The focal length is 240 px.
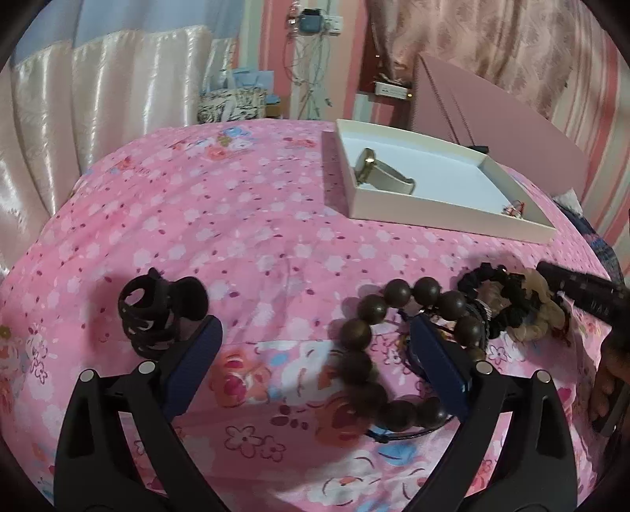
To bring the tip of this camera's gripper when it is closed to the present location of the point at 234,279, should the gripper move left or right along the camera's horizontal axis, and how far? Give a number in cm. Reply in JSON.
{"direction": "left", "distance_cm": 5.5}

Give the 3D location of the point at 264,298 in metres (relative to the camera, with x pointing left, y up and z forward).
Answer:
(0.032, -0.031, 0.153)

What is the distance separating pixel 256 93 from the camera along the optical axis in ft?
1.956

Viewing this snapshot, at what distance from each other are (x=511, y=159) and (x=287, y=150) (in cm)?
139.0

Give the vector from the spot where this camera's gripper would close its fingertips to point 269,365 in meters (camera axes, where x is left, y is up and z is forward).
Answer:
(0.024, -0.028, -0.009)

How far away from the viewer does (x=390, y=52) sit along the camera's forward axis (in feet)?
2.428

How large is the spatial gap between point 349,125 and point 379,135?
0.187 ft

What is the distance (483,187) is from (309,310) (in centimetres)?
37.9

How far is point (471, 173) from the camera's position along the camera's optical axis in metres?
0.371

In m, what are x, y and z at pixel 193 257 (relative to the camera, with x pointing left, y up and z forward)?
(0.092, -0.005, 0.170)

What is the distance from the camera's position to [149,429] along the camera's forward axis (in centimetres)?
3.8

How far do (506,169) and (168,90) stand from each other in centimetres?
85.7

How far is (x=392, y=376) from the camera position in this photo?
122mm

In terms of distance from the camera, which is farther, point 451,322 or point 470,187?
point 470,187

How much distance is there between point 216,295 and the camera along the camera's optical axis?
0.492 ft

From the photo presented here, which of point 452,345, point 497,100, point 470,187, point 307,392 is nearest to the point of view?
point 452,345

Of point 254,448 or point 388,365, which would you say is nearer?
point 254,448

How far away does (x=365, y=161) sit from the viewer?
24.4cm

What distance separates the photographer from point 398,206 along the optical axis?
0.697 ft

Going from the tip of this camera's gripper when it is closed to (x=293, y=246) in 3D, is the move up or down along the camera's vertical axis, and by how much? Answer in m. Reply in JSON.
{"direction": "up", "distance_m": 0.038}

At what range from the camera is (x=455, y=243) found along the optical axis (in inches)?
8.51

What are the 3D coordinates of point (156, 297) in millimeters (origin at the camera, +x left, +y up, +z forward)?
(77, -23, 99)

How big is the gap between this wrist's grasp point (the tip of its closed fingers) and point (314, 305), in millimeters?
23

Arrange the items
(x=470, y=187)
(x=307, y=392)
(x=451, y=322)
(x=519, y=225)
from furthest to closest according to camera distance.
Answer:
(x=470, y=187), (x=519, y=225), (x=451, y=322), (x=307, y=392)

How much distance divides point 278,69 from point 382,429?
3.806 feet

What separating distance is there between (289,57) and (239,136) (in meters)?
0.794

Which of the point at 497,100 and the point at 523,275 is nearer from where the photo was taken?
the point at 523,275
